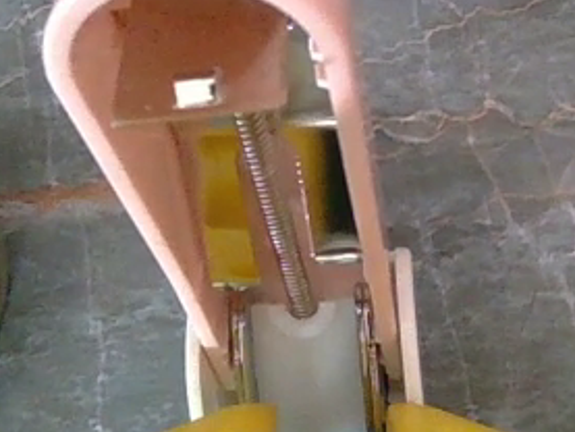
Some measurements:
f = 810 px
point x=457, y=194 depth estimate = 116mm
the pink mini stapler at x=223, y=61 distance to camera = 70mm
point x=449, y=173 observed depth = 116mm
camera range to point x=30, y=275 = 126mm
